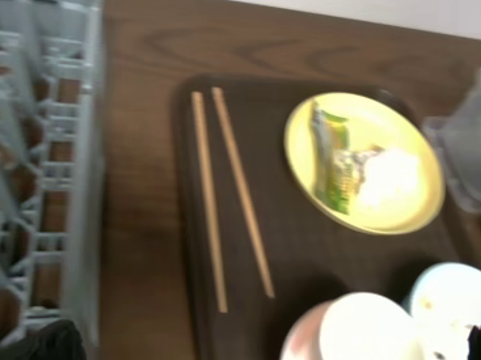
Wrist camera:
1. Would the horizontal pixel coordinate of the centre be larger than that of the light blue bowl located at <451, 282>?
no
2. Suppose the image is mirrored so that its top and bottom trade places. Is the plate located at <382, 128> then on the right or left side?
right
